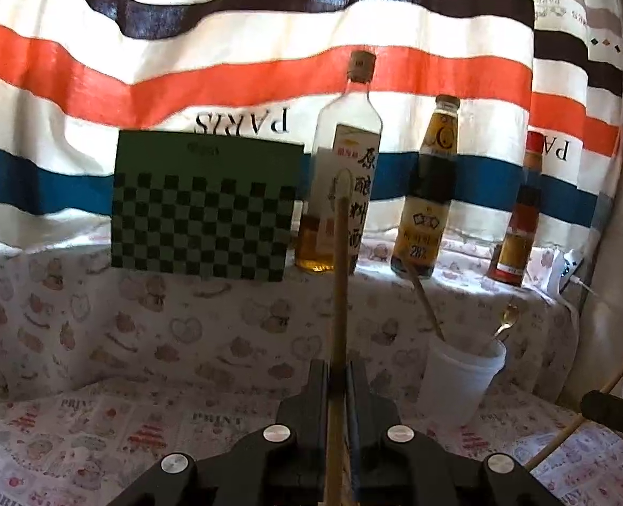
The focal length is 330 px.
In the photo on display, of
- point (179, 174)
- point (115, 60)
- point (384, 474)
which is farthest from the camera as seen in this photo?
point (115, 60)

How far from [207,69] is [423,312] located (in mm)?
384

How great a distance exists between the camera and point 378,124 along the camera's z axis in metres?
0.335

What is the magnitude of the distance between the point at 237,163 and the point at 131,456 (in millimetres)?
278

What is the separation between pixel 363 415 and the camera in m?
0.079

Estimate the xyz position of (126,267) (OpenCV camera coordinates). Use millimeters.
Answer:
(-178, 10, 281)

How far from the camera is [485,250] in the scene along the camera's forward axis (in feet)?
1.694

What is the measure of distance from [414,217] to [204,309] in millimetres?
268

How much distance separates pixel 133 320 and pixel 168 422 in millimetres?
112

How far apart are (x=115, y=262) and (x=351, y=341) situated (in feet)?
0.885

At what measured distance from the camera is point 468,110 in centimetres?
36.4

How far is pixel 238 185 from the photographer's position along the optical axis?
28.1 cm

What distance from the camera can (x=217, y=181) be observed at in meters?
0.276

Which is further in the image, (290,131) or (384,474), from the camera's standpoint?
(290,131)

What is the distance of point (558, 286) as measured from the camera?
1.423 ft

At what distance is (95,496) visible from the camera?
0.163 m

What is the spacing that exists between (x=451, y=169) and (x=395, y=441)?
382 mm

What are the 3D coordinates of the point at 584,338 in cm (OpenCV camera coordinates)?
(47.5, 13.7, 41.3)

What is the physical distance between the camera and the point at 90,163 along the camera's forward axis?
30.2 centimetres

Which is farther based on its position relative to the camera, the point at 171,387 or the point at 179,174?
the point at 171,387

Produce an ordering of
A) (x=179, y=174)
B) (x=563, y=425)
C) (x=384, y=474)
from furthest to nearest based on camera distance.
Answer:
(x=563, y=425), (x=179, y=174), (x=384, y=474)

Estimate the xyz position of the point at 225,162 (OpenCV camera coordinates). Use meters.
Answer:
(-0.075, -0.079, 0.273)

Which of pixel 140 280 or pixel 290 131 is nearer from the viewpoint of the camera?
pixel 140 280
